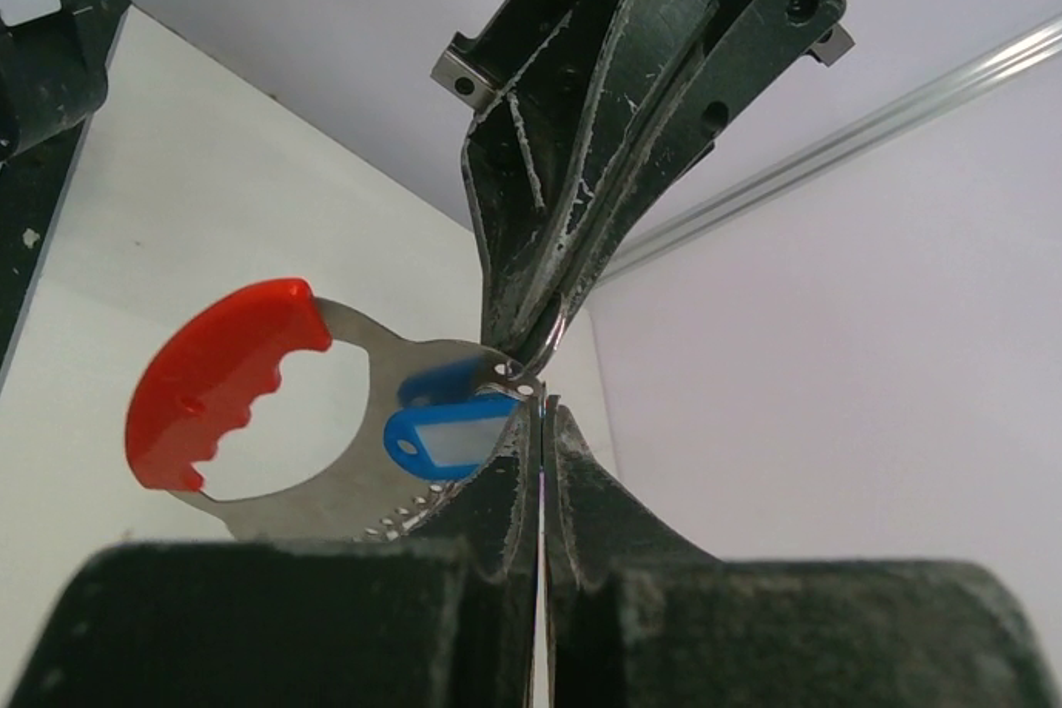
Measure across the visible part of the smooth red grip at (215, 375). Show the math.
Real size: about 2.7 cm
Edge pixels: (173, 337), (251, 408)
Size in pixels = sqrt((251 - 173)^2 + (408 - 337)^2) = 105 px
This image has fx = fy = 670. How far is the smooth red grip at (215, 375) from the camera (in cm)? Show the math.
Distance = focal length * real size / size in pixels = 670 * 2.7 / 105 = 17.2 cm
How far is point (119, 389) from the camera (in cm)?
42.7
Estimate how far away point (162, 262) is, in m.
0.49
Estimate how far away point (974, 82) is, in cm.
79.0
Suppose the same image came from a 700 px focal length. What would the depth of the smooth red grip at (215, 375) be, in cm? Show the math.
Distance = focal length * real size / size in pixels = 700 * 2.7 / 105 = 18.0 cm
